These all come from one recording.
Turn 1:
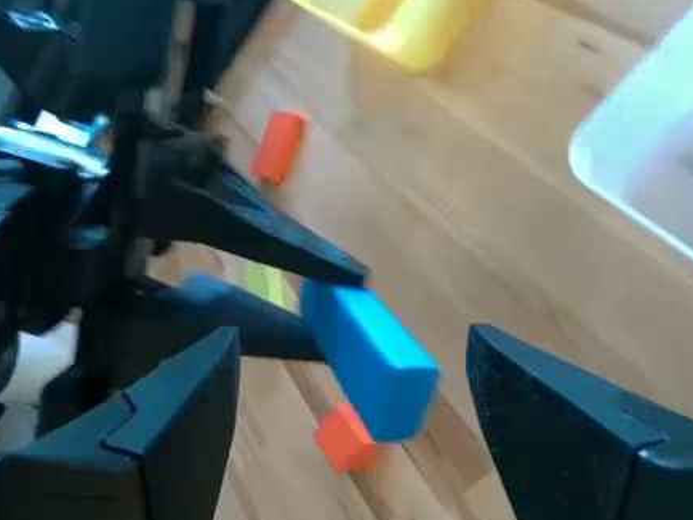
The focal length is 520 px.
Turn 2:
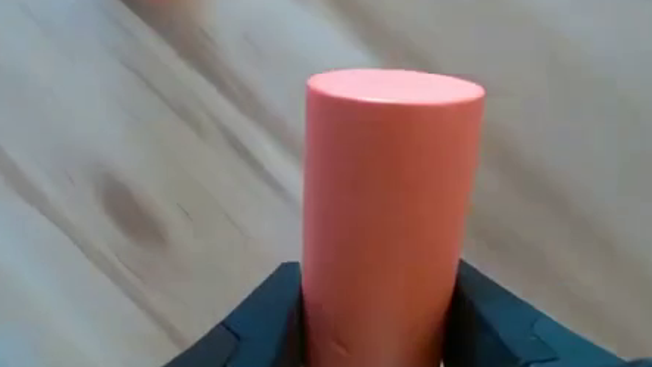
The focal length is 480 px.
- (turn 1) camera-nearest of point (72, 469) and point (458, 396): point (72, 469)
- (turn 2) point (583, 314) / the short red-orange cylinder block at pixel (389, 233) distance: 114 millimeters
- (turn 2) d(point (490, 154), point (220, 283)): 114 millimeters
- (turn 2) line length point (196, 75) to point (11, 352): 169 millimeters
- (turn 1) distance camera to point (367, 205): 396 millimeters
